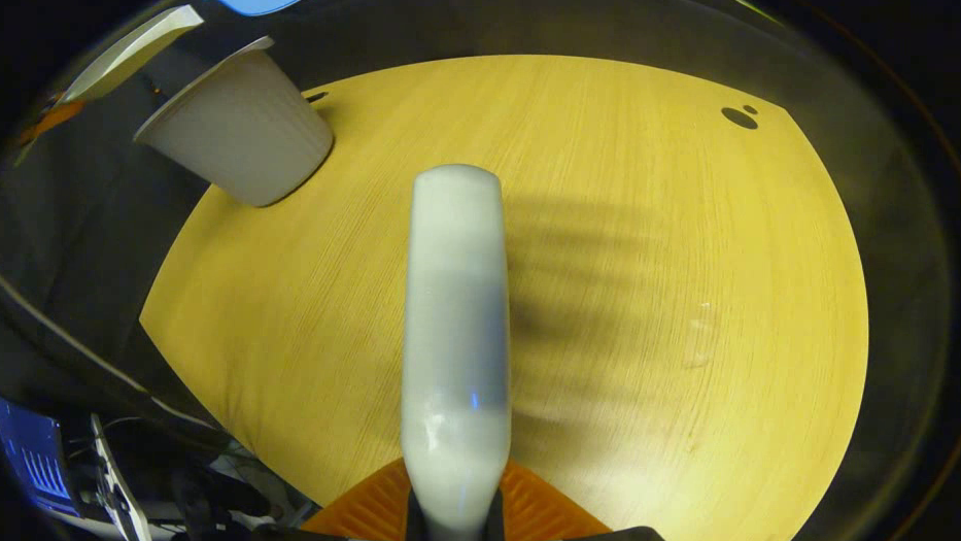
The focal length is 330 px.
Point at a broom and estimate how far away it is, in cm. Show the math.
Location: (454, 332)
Opposite edges: (401, 423), (510, 423)
Apparent size = 510 - 401 = 109 px
Actual size ~ 3.5 cm
Depth = focal length * actual size / apparent size = 330 * 3.5 / 109 = 10.6 cm
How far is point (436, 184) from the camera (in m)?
0.117
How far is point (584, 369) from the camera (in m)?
0.214
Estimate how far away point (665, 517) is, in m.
0.158
